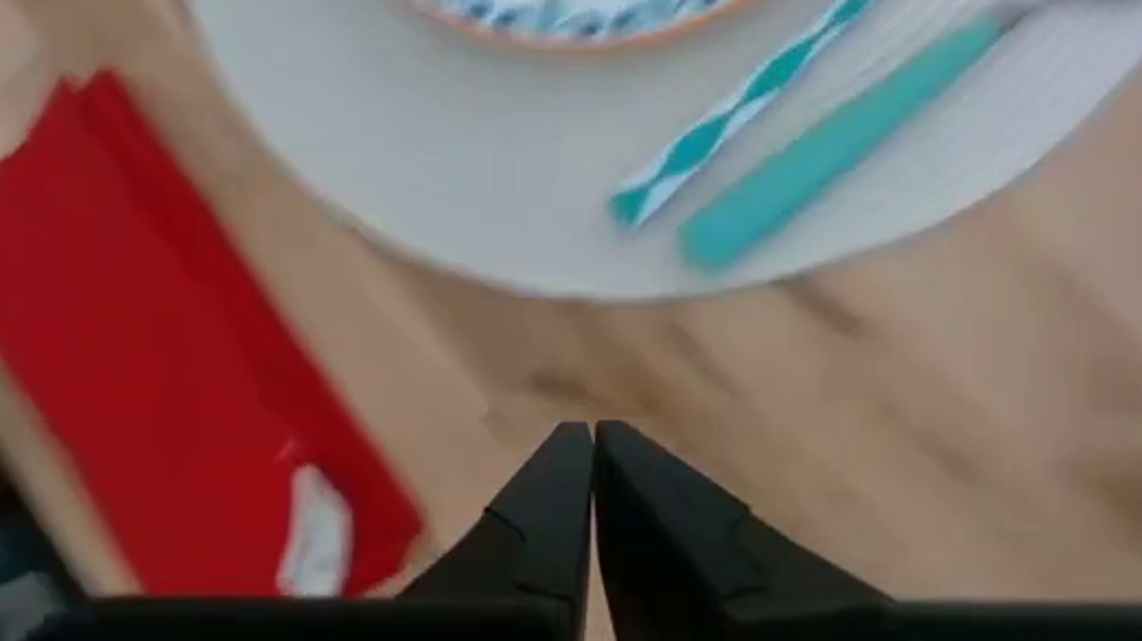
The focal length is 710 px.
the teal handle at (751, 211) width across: 16 mm
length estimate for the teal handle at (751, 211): 121 mm
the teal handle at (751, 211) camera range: 224 mm
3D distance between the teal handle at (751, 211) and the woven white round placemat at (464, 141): 103 mm
